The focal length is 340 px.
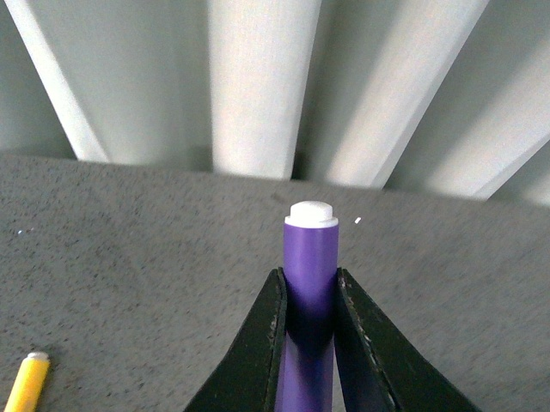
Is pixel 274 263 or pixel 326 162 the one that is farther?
pixel 326 162

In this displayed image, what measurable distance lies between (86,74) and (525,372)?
1.384 feet

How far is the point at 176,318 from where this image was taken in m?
0.267

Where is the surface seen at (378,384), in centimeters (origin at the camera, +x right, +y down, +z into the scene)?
(1.8, 3.1, 6.0)

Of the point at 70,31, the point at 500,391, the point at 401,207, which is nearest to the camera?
the point at 70,31

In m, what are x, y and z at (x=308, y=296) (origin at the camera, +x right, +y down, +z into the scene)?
(0.009, 0.022, 0.089)

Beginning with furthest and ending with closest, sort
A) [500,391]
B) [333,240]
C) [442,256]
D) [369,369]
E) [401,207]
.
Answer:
1. [401,207]
2. [442,256]
3. [500,391]
4. [333,240]
5. [369,369]

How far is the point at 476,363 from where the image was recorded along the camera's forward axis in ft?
0.906

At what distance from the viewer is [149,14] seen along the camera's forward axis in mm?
252

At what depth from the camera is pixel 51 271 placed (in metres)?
0.277

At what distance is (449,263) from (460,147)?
0.392ft

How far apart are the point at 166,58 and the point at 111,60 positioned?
0.044 meters

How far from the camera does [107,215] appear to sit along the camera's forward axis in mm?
314

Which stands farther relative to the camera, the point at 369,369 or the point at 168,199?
the point at 168,199

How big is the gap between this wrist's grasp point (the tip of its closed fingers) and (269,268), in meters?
0.203

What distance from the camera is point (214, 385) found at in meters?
0.059

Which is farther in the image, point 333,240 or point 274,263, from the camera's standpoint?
point 274,263

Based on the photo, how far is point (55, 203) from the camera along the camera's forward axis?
0.315 m

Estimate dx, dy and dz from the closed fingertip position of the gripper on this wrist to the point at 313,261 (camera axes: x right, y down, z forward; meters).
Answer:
(0.001, -0.008, -0.012)

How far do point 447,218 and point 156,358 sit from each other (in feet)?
1.008

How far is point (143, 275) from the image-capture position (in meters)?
0.284

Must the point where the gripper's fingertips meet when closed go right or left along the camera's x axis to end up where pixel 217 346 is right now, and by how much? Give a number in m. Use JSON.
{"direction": "left", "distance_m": 0.052}

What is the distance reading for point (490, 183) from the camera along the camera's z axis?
36.3cm

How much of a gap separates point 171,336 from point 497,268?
307 mm

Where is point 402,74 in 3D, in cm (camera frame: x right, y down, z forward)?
(9.8, -10.5, 26.2)

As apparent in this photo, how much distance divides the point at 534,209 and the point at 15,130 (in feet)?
1.857

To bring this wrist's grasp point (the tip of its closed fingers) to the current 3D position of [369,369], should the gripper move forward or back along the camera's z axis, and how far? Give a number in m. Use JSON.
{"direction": "back", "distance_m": 0.037}
